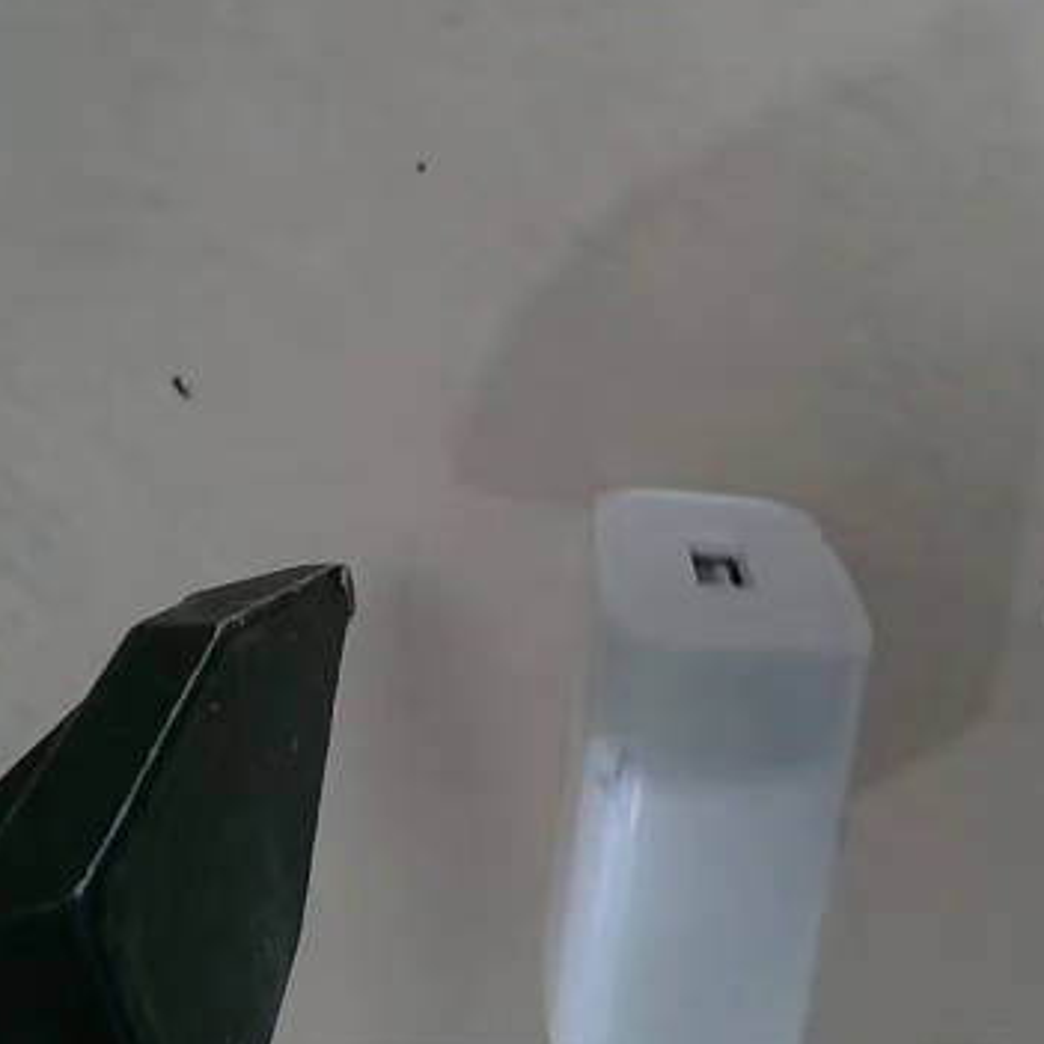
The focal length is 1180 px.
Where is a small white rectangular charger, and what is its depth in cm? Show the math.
Pixel: (703, 801)
Endpoints: (581, 790), (838, 816)
Apparent size = √((838 - 581)² + (816 - 790)²) = 258 px
Real size ≈ 2.2 cm
Depth = focal length · real size / apparent size = 1180 · 2.2 / 258 = 10.1 cm
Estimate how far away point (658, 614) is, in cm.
9.9
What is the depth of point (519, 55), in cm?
10.7
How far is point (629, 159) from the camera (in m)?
0.11
